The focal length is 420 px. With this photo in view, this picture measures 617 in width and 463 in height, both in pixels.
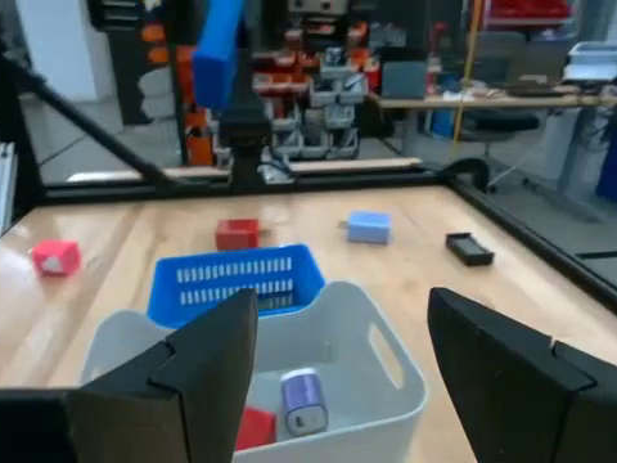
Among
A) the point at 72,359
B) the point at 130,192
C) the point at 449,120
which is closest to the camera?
the point at 72,359

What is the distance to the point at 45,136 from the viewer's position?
379.4 cm

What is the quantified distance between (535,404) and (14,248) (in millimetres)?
636

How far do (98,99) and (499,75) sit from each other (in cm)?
426.4

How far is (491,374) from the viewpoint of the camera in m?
0.076

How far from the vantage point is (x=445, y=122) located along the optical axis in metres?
3.696

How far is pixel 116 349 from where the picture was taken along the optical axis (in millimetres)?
283

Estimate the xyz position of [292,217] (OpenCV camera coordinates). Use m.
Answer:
(-0.025, -0.020, 0.629)

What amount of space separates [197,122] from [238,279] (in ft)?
7.701

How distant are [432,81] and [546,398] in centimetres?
270.7

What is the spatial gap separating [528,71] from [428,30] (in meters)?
1.820

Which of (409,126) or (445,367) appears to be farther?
(409,126)

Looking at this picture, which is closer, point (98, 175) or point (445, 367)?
point (445, 367)

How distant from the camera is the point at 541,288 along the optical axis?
0.455 meters

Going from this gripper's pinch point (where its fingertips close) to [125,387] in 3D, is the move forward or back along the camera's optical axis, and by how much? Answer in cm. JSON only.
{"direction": "back", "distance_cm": 5.2}

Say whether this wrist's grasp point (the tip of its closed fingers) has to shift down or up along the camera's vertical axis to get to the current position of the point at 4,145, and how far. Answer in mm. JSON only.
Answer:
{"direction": "up", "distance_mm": 149}

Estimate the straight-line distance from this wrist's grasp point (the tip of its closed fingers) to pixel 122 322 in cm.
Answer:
23.2

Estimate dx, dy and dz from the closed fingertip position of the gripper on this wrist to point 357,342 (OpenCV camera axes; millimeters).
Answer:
(30, 67, 213)

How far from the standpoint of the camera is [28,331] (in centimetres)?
38.6

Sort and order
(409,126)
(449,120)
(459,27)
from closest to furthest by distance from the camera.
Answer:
(409,126), (449,120), (459,27)

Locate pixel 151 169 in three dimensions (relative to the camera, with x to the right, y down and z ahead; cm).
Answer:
(-26.1, -10.3, 68.1)

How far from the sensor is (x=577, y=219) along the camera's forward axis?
2.647 metres

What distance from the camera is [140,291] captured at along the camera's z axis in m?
0.450

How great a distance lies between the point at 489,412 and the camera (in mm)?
77

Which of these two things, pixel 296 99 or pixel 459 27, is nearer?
pixel 296 99

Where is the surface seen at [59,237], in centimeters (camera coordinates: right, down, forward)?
(-34.8, 0.8, 56.9)

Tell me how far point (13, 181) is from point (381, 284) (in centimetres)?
56.3
